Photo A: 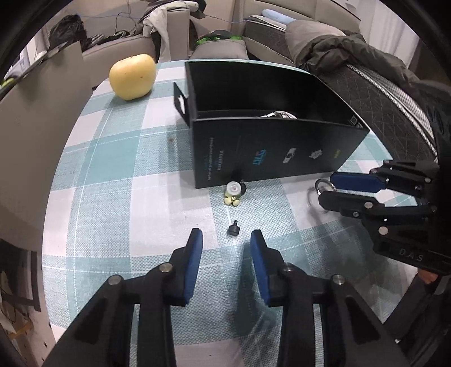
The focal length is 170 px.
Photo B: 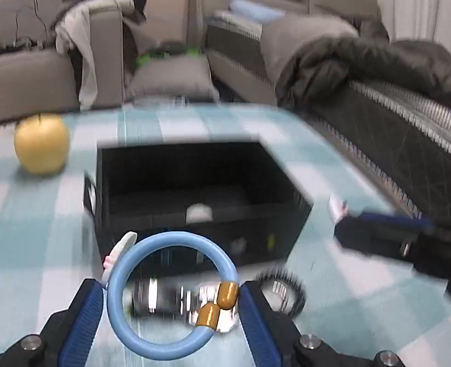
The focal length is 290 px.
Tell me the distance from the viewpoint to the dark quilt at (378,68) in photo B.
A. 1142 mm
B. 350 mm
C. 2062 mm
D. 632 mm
D
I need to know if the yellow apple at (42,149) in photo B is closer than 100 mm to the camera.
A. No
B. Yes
A
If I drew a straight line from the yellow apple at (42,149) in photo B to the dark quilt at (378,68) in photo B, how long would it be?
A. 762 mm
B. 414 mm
A
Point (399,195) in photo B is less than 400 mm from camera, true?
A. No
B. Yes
A
